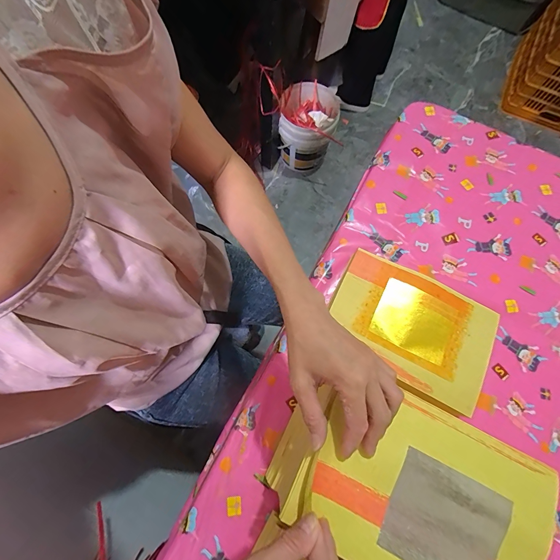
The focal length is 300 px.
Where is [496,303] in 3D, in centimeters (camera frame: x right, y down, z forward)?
(34.3, 3.8, 47.9)

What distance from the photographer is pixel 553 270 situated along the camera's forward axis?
50.3 cm

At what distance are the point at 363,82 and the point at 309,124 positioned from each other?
54.4 centimetres

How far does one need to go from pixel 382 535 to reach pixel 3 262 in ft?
1.177

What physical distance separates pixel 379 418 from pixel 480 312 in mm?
281

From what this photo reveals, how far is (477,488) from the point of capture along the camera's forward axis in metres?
0.288

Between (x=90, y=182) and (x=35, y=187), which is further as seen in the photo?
(x=90, y=182)

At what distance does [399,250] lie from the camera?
1.658 feet

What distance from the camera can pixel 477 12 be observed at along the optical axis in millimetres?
1675

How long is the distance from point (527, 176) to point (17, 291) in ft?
2.421

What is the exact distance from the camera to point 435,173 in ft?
1.801

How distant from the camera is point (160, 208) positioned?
28.0 cm

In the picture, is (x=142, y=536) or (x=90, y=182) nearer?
(x=90, y=182)

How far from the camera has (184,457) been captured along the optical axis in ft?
3.382

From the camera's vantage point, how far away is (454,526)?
280 mm

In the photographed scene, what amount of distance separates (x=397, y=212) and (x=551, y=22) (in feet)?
5.241

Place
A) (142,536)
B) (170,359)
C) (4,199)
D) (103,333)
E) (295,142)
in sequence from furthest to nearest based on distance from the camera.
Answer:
(295,142) → (142,536) → (170,359) → (103,333) → (4,199)

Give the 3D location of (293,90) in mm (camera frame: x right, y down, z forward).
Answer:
(55, -781, 1253)

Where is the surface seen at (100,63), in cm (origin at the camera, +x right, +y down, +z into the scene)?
(-11.0, -13.3, 18.6)

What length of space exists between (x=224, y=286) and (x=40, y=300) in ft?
1.155

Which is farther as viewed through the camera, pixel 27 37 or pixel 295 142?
pixel 295 142

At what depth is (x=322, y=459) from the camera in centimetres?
28.0

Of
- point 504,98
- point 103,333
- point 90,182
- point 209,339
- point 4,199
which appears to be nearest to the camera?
point 4,199
